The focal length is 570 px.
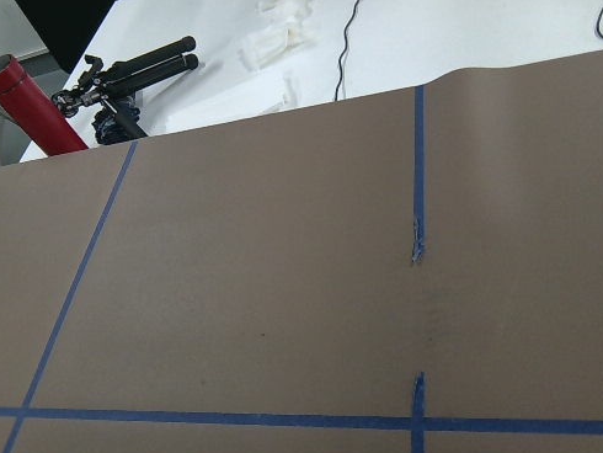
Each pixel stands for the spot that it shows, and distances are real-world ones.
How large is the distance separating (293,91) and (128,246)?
0.406 meters

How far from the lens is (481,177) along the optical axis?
1.854 ft

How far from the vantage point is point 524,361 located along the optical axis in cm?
44.4

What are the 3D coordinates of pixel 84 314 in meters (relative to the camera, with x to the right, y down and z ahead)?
(-0.245, 0.099, 0.631)

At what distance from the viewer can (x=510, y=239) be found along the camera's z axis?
0.514 metres

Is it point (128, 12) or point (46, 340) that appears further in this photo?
point (128, 12)

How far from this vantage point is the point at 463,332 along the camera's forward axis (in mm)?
474

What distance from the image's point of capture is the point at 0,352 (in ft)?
2.092

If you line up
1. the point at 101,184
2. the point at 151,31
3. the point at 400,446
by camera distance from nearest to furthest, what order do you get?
the point at 400,446
the point at 101,184
the point at 151,31

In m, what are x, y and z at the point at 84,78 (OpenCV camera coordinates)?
(-0.388, -0.265, 1.005)

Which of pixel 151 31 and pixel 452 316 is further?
pixel 151 31

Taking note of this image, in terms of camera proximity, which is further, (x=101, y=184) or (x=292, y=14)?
(x=292, y=14)

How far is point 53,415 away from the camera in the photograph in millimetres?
557

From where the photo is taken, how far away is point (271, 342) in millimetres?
528

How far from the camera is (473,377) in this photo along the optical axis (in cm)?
44.9

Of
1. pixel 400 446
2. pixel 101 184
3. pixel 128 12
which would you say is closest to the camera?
pixel 400 446

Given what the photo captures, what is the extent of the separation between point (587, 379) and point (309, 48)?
734 millimetres

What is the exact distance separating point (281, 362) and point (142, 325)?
0.171 metres

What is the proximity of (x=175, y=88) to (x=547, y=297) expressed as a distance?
801mm

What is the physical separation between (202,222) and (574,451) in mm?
429

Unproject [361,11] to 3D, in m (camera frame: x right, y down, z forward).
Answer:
(0.103, -0.374, 1.012)

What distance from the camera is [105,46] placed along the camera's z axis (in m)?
1.286

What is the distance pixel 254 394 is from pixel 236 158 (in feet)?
1.037
